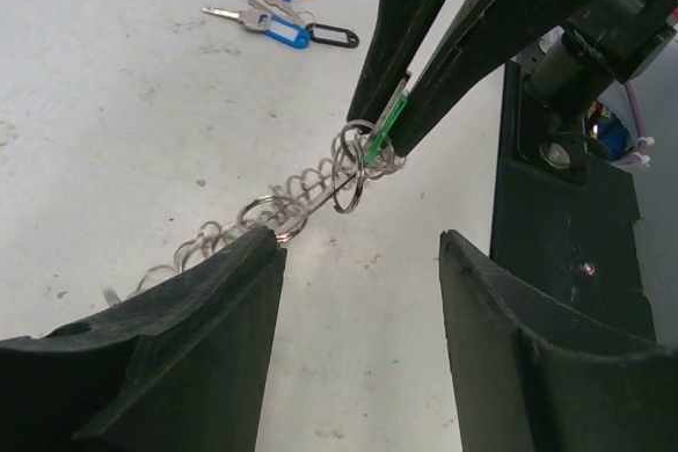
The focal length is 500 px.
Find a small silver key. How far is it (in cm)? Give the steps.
Location: (252, 17)
Edges: (201, 11), (269, 22)
Apparent span = sqrt((269 - 201)^2 + (22 - 11)^2) = 69 px
Actual span: about 5.2 cm
Depth = focal length * actual span / apparent span = 500 * 5.2 / 69 = 37.7 cm
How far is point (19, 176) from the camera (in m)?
0.26
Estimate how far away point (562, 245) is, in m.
0.38
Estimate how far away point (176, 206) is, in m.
0.28
